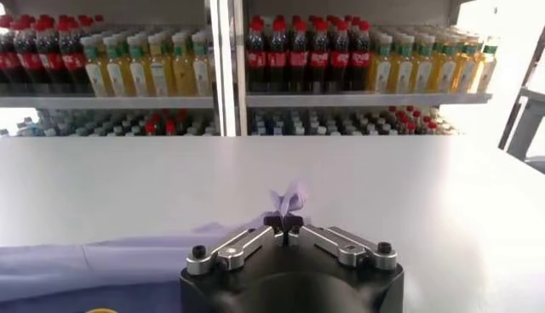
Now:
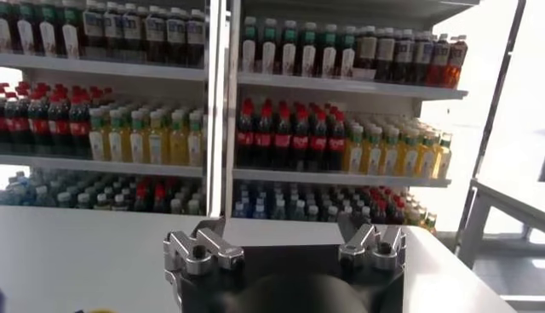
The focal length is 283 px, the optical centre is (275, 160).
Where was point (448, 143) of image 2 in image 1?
[494, 49]
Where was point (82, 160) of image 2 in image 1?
[84, 97]
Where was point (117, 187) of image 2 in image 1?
[126, 126]
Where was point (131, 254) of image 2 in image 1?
[137, 177]
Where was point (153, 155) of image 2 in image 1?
[158, 86]
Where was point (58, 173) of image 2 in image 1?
[64, 115]
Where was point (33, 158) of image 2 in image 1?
[34, 99]
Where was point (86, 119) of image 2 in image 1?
[79, 50]
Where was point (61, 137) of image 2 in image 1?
[57, 72]
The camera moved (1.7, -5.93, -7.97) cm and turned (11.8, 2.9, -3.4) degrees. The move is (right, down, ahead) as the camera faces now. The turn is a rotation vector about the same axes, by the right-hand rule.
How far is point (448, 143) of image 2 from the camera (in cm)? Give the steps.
In image 1: (494, 49)
Lens distortion: small
Without the rotation = (494, 49) rotated by (-11.8, -2.9, 3.4) degrees = (466, 126)
Shift in x = 466 − 448 = 18 px
Pixels from centre = 466 − 275 = 191 px
Depth = (focal length × move right − pixels from centre × move ahead) ÷ shift = (283 × 1.7 − 191 × (-7.97)) ÷ 18 = (481.1 − (-1522.27)) ÷ 18 = 2003.37 ÷ 18 = 111.3 cm
